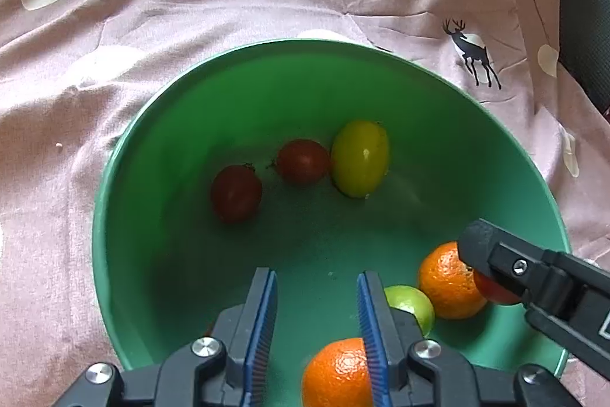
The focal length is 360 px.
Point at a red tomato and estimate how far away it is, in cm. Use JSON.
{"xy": [302, 159], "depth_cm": 20.5}
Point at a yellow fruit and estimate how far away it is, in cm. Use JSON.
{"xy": [359, 156], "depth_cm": 20.7}
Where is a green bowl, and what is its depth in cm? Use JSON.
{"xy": [105, 229], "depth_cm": 9.4}
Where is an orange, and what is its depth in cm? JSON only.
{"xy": [340, 386], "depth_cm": 12.3}
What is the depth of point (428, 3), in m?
0.384
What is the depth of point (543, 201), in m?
0.165
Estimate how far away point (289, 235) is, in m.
0.199
